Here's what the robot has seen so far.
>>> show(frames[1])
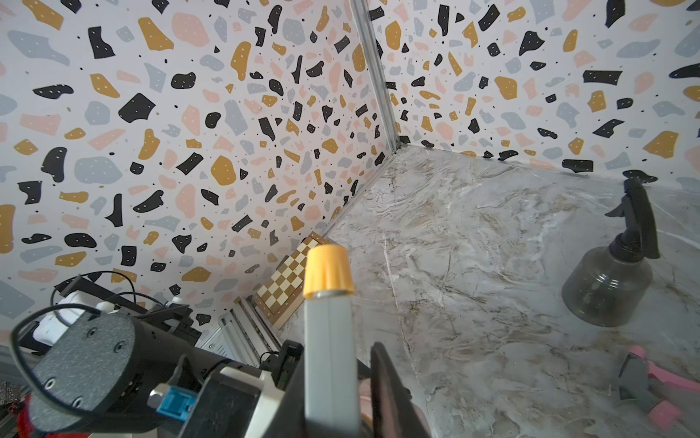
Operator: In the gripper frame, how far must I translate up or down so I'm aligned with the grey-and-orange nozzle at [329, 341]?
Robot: 2.9 cm up
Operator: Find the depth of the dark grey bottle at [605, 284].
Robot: approximately 34.6 cm
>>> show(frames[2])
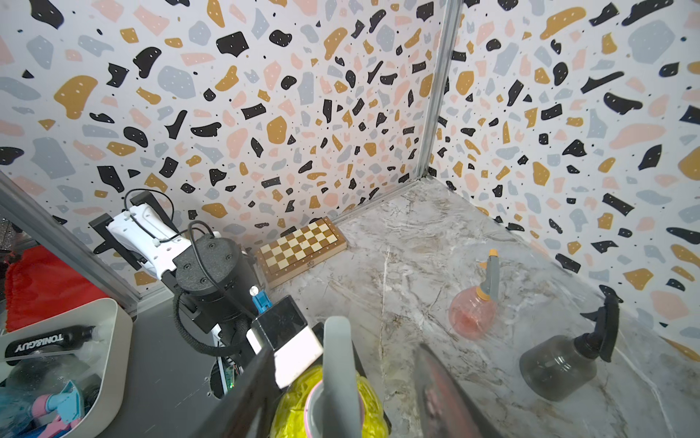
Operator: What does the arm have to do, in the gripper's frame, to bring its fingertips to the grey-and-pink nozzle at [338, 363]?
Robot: 0.4 cm left, then 1.3 cm down, then 0.6 cm forward
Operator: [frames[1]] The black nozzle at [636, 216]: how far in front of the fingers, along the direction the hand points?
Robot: approximately 20.3 cm
